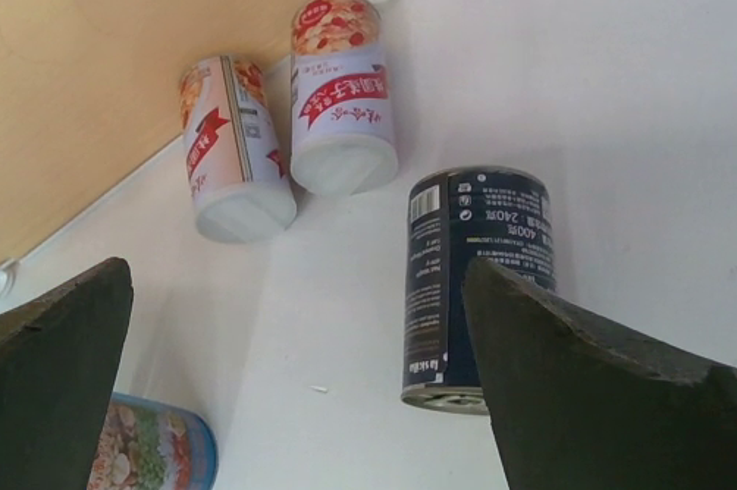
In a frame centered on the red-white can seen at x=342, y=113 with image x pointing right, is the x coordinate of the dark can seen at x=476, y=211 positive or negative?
Positive.
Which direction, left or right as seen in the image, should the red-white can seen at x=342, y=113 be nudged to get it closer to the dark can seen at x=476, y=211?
Right.
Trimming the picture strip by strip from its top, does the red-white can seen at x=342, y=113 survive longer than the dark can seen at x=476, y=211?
No.
